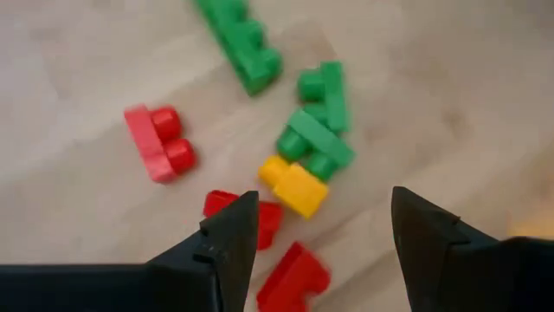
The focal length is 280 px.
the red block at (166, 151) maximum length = 64 mm
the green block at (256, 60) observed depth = 256 mm
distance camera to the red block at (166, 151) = 243 mm
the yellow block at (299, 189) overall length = 61 mm
